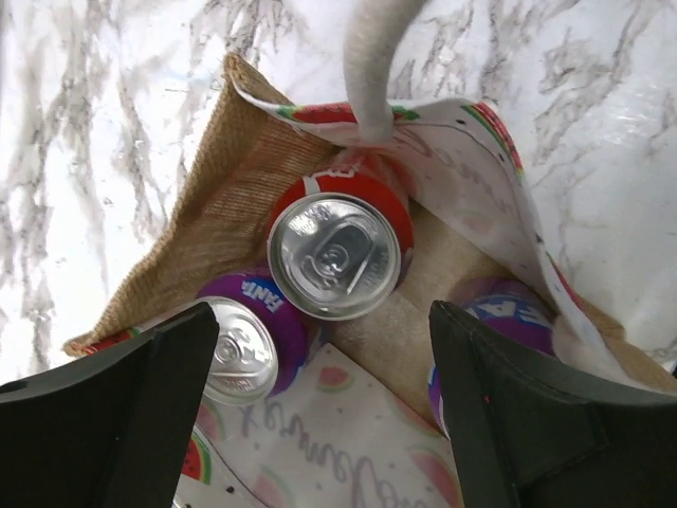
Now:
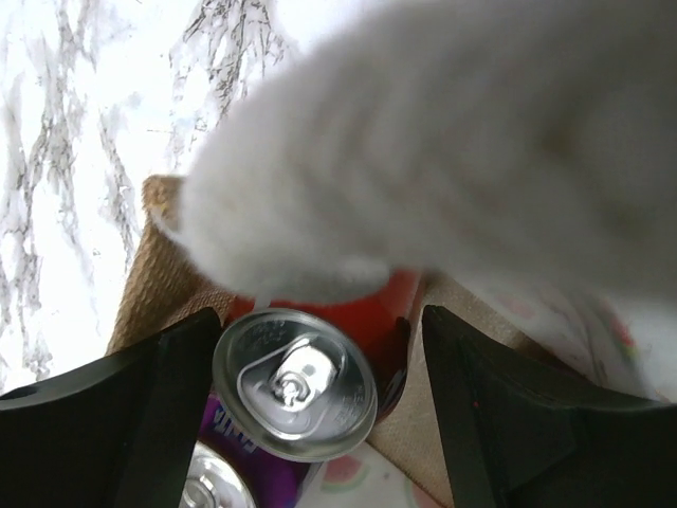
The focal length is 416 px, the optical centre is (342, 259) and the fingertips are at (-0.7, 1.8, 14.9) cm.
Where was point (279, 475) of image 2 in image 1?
[296, 337]
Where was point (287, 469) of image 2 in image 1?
[301, 333]
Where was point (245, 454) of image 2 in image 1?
[267, 316]
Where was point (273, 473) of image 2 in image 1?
[290, 334]
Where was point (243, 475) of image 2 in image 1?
[266, 330]
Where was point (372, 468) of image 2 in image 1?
[357, 379]
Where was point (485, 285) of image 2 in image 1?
[454, 209]
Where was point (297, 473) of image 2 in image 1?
[307, 337]
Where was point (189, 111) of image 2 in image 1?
[206, 73]
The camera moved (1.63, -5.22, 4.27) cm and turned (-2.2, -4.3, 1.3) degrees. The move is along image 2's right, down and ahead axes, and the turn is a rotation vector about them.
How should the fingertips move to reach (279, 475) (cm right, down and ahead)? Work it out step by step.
Same point in image 1: (296, 337)
Lens distortion: small
With the camera's turn undone = (296, 337) rotated by (2.2, 4.3, -1.3) degrees = (329, 321)
Shift in y = 321 - 475 = -154 px
Pixels from centre = 321 - 259 = 62 px
Depth = (focal length × move down - pixels from centre × move ahead) / shift = (416 × (-5.22) - 62 × 4.27) / (-154) = (-2171.52 - 264.74) / (-154) = -2436.26 / (-154) = 15.8 cm
Right of the camera = (x - centre x) × depth / focal length = (279 - 342) × 15.8 / 416 = -2.4 cm
Down from the camera = (y - centre y) × depth / focal length = (475 - 259) × 15.8 / 416 = 8.2 cm
Offset = (right, down, depth) - fingertips = (-2.4, 8.2, 15.8) - (-0.7, 1.8, 14.9) = (-1.7, 6.4, 0.9) cm
Between the fingers? no
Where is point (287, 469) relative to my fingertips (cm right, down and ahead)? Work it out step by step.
Same point in image 1: (301, 333)
Lens distortion: small
With the camera's turn undone = (301, 333) rotated by (2.2, 4.3, -1.3) degrees = (334, 317)
Shift in y = 317 - 469 = -152 px
Pixels from centre = 317 - 259 = 58 px
Depth = (focal length × move down - pixels from centre × move ahead) / shift = (416 × (-5.22) - 58 × 4.27) / (-152) = (-2171.52 - 247.66) / (-152) = -2419.18 / (-152) = 15.9 cm
Right of the camera = (x - centre x) × depth / focal length = (287 - 342) × 15.9 / 416 = -2.1 cm
Down from the camera = (y - centre y) × depth / focal length = (469 - 259) × 15.9 / 416 = 8.0 cm
Offset = (right, down, depth) - fingertips = (-2.1, 8.0, 15.9) - (-0.7, 1.8, 14.9) = (-1.4, 6.2, 1.0) cm
Between the fingers? no
